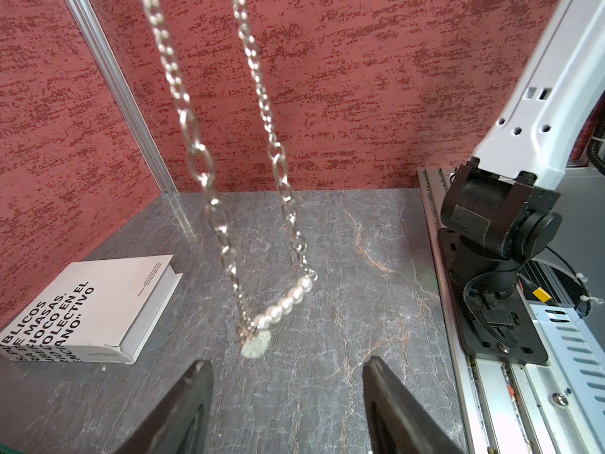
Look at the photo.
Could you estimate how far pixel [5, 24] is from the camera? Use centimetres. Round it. ~44 centimetres
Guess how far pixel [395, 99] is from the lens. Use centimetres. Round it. ~53 centimetres
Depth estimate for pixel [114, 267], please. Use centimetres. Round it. ~43 centimetres
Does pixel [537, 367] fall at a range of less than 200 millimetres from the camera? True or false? False
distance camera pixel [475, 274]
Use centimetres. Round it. ~32 centimetres
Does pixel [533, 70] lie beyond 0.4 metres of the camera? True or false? False
